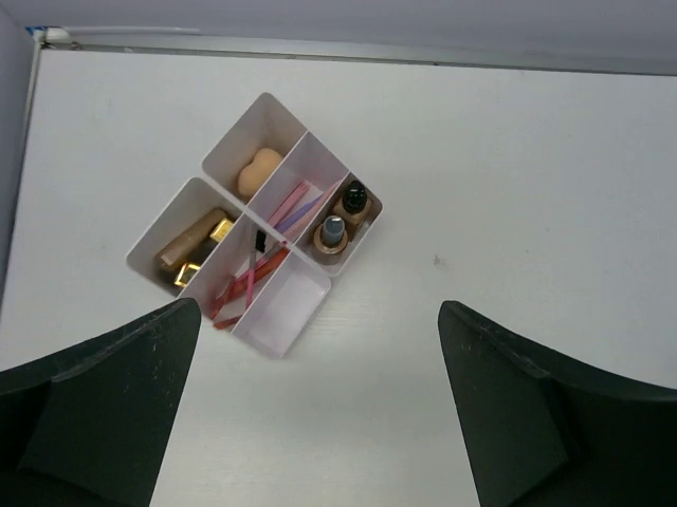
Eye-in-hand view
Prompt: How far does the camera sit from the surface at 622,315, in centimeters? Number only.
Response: 47.6

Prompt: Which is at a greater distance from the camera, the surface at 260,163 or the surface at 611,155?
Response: surface at 611,155

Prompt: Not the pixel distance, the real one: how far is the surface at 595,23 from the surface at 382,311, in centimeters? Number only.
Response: 44.0

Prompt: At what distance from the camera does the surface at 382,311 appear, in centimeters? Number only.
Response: 46.2

